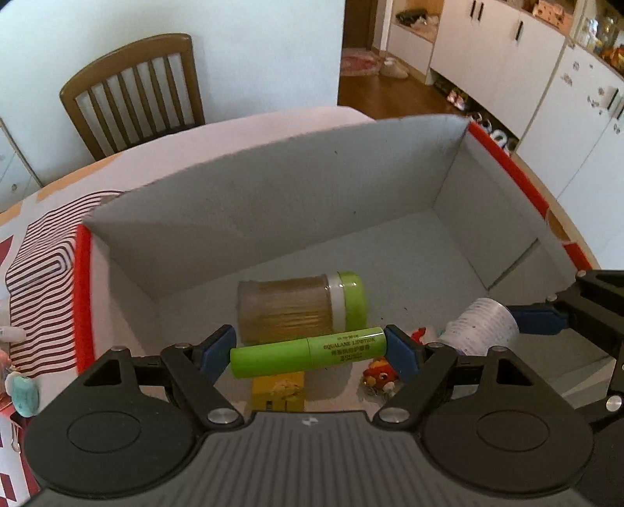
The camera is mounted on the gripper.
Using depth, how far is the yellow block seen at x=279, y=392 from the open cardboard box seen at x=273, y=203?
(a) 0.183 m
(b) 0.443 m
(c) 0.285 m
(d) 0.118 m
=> d
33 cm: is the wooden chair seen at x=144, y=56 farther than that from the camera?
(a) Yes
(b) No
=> a
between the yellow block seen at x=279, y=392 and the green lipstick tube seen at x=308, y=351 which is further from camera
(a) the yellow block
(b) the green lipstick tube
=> a
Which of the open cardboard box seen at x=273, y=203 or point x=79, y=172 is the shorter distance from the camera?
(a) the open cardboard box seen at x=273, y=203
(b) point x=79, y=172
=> a
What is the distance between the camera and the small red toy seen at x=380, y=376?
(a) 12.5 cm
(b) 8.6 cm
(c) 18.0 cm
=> c
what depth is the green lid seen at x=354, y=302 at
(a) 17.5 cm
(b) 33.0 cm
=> a
